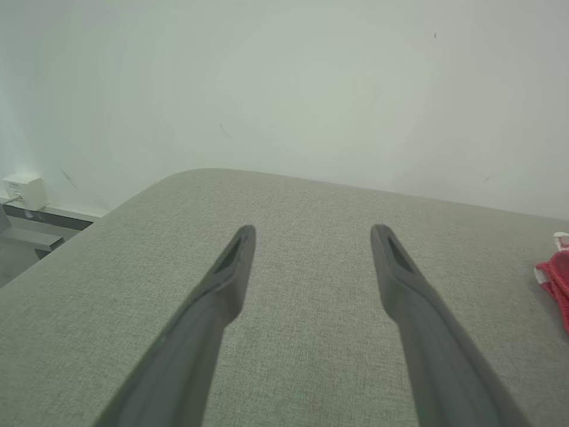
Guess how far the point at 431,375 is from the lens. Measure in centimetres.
6 cm
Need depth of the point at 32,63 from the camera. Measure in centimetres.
70 cm
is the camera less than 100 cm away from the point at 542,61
yes
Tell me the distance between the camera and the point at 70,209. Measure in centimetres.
88 cm
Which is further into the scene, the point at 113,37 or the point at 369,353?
the point at 113,37
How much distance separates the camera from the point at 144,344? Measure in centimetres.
21 cm
